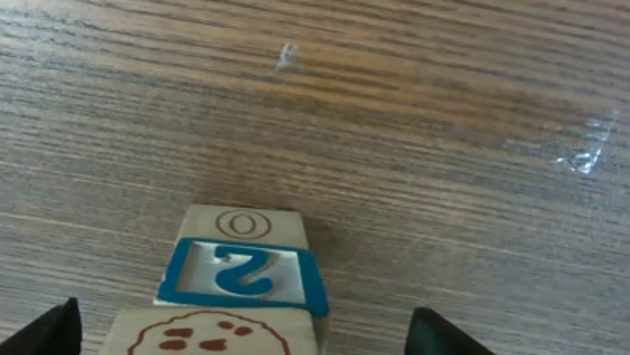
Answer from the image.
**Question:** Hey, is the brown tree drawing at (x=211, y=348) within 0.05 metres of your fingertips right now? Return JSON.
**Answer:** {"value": true}

